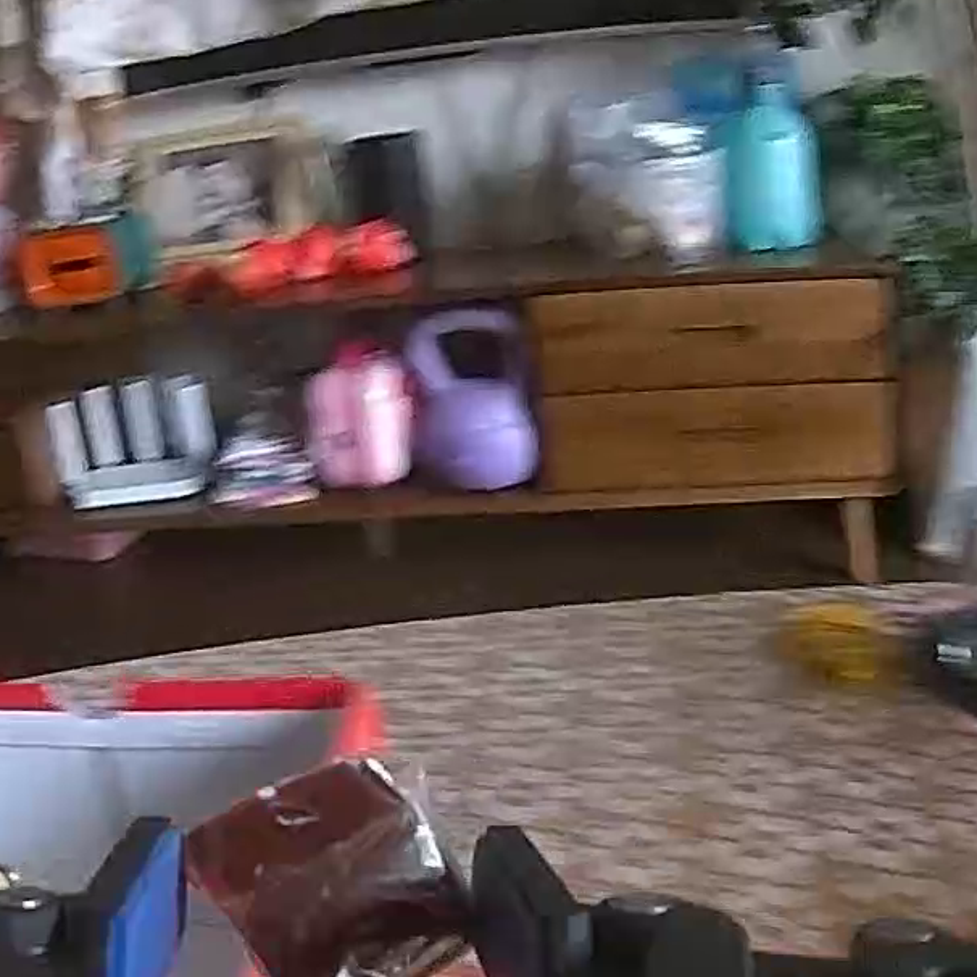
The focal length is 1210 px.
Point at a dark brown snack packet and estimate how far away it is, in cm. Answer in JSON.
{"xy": [336, 892], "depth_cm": 12.8}
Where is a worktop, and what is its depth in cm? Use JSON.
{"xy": [681, 761], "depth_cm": 48.9}
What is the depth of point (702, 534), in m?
1.79
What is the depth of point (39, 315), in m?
1.94
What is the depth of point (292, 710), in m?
0.39
